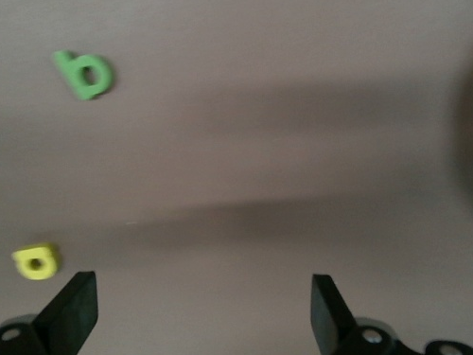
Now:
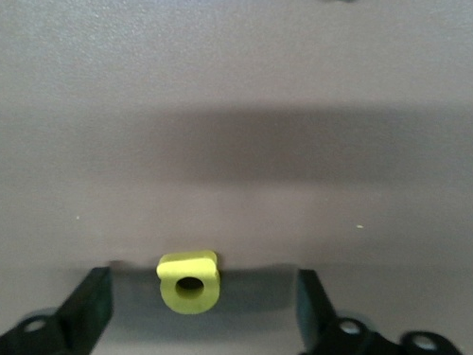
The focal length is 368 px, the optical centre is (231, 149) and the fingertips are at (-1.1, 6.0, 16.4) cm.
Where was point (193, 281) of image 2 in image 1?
[38, 260]
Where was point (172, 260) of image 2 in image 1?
[20, 250]
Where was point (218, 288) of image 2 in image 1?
[56, 263]
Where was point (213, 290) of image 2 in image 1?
[49, 264]
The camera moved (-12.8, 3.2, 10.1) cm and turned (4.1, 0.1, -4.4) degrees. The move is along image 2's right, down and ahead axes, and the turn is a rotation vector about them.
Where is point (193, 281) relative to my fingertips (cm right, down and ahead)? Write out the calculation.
Match in image 1: (38, 260)
Lens distortion: small
With the camera's turn undone = (38, 260) rotated by (-4.1, -0.1, 4.4) degrees = (24, 274)
Shift in x = 24 - 193 = -169 px
Pixels from centre = 24 - 231 = -207 px
Depth = (focal length * move right - pixels from centre * move ahead) / shift = (368 * (-12.8) - (-207) * 10.1) / (-169) = (-4710.4 - (-2090.7)) / (-169) = -2619.7 / (-169) = 15.5 cm
Right of the camera = (x - centre x) * depth / focal length = (193 - 231) * 15.5 / 368 = -1.6 cm
Down from the camera = (y - centre y) * depth / focal length = (281 - 149) * 15.5 / 368 = 5.6 cm
From the fingertips = (right, down, depth) - fingertips = (-1.6, 5.6, 15.5) - (-1.1, 6.0, 16.4) = (-0.5, -0.4, -0.9) cm
Between the fingers? yes
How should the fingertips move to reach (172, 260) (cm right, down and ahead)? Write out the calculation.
Match in image 1: (20, 250)
Lens distortion: small
With the camera's turn undone = (20, 250) rotated by (-4.1, -0.1, 4.4) degrees = (6, 262)
Shift in x = 6 - 172 = -166 px
Pixels from centre = 6 - 231 = -225 px
Depth = (focal length * move right - pixels from centre * move ahead) / shift = (368 * (-12.8) - (-225) * 10.1) / (-166) = (-4710.4 - (-2272.5)) / (-166) = -2437.9 / (-166) = 14.7 cm
Right of the camera = (x - centre x) * depth / focal length = (172 - 231) * 14.7 / 368 = -2.4 cm
Down from the camera = (y - centre y) * depth / focal length = (260 - 149) * 14.7 / 368 = 4.4 cm
From the fingertips = (right, down, depth) - fingertips = (-2.4, 4.4, 14.7) - (-1.1, 6.0, 16.4) = (-1.3, -1.6, -1.7) cm
Between the fingers? maybe
